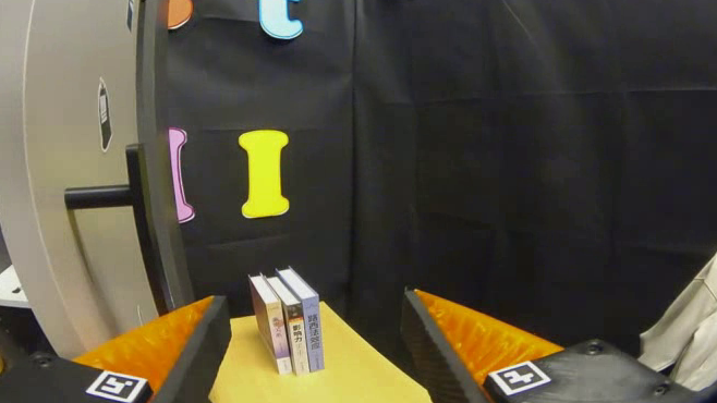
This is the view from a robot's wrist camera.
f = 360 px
> What's the distance from my viewpoint to the surface at column 280, row 234? A rough figure will do.
Approximately 1.12 m
> how far is the surface at column 406, row 219 from the surface at column 338, row 398 in real life
A rough figure will do.
Approximately 0.63 m
> Please compute the straight-line distance between the surface at column 294, row 31 and the surface at column 450, row 240. A rough figure will do.
Approximately 0.87 m
> Please tell me the depth of the surface at column 294, row 31 as seen from the camera. A rough figure will do.
Approximately 0.98 m
> Are the camera and the surface at column 406, row 219 separated by more than 0.47 m? True or false?
True
> How much distance separates the camera from the surface at column 250, row 141? A rough figure will do.
Approximately 0.99 m
> Please estimate how far the surface at column 280, row 234 lies from the surface at column 183, row 353. A rough figure will do.
Approximately 1.04 m
> How far is the surface at column 450, row 240 from where the picture was taken? A rough figure will do.
Approximately 0.95 m
